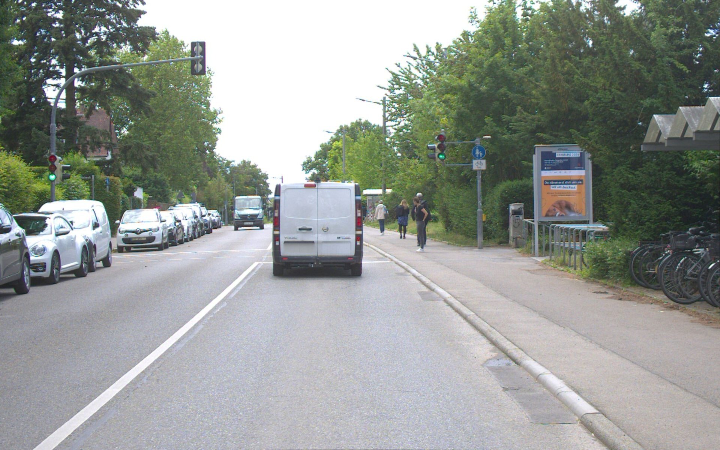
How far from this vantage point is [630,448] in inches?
304

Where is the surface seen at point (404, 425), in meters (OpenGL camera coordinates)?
(0.32, -1.40, -8.83)

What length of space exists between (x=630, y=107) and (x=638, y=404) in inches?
578

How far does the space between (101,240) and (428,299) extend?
1353 cm

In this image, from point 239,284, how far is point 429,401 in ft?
43.9

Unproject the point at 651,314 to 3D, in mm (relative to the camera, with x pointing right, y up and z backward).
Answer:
(3822, -1209, -16707)

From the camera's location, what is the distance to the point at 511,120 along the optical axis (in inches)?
1731

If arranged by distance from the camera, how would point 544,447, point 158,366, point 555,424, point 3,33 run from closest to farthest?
1. point 544,447
2. point 555,424
3. point 158,366
4. point 3,33

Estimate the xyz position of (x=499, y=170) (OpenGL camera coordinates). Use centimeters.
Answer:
(489, 171, -4442)

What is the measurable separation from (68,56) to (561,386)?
68.4 m

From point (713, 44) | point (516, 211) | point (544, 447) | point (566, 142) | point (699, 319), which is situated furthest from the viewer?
point (516, 211)

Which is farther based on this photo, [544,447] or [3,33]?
[3,33]

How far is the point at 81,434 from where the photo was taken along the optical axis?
27.6ft

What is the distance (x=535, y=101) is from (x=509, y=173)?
9.39 meters

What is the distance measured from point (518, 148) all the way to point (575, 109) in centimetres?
762

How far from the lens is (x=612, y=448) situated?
26.1ft

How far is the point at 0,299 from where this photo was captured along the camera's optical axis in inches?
808

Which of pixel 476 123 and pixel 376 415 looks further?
pixel 476 123

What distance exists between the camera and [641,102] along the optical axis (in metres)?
22.1

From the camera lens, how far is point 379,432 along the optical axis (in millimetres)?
8535

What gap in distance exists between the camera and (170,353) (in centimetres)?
1282

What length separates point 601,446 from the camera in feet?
26.4

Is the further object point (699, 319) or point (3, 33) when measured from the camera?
point (3, 33)
